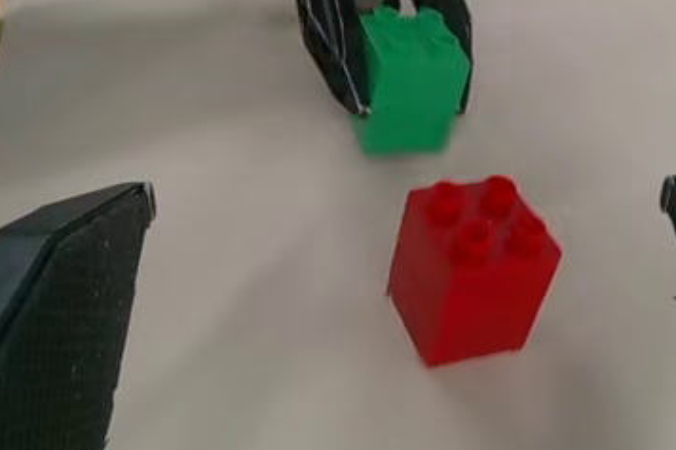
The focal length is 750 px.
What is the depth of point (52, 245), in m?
0.07
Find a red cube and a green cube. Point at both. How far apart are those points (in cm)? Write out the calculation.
Red cube: pixel (475, 259), depth: about 18.2 cm
Green cube: pixel (416, 57), depth: about 25.1 cm
Gap in the image plane: about 5.7 cm
Depth gap = 25.1 - 18.2 = 6.9 cm
Straight-line distance = sqrt(gap in the image plane^2 + depth gap^2) = sqrt(5.7^2 + 6.9^2) = 8.9 cm
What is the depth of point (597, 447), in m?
0.19
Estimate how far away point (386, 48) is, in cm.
25.3
